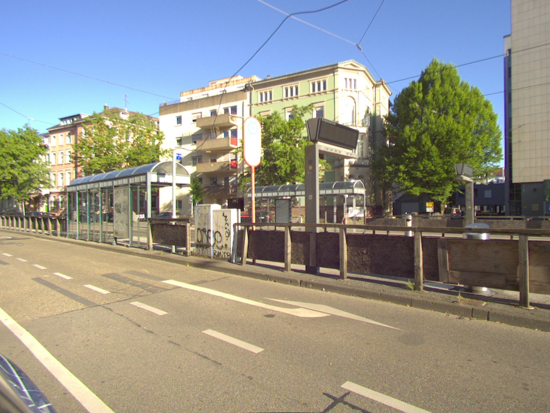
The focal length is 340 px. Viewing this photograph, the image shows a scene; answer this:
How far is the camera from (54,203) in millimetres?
62109

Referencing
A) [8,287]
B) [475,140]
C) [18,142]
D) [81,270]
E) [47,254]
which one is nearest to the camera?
[8,287]

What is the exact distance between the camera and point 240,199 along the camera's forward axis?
47858 mm

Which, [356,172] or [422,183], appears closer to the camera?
[422,183]

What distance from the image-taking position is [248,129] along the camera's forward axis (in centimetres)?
832

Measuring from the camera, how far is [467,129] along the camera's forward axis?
1096 inches

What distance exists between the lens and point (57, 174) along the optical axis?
6128 cm

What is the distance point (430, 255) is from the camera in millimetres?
5338

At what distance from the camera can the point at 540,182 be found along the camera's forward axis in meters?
31.5

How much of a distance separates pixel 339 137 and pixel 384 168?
26434 mm

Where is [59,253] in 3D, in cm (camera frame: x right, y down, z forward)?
(-761, 161, 1245)

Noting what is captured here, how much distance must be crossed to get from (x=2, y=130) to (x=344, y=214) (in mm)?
59744

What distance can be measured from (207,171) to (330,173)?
15.5 metres

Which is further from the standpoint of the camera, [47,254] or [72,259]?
[47,254]

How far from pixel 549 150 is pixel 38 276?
39.0 meters

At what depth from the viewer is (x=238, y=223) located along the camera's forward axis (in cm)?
862

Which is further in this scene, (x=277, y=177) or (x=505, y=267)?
(x=277, y=177)

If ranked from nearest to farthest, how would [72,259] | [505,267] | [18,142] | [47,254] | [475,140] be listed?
[505,267], [72,259], [47,254], [475,140], [18,142]

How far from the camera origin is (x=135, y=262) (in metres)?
9.98

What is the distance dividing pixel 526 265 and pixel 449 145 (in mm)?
26055

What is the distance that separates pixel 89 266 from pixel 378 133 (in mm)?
36303

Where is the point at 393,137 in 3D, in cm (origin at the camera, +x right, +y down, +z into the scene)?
(1126, -633, 3198)

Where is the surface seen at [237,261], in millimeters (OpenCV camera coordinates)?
(-960, 1355, 8799)
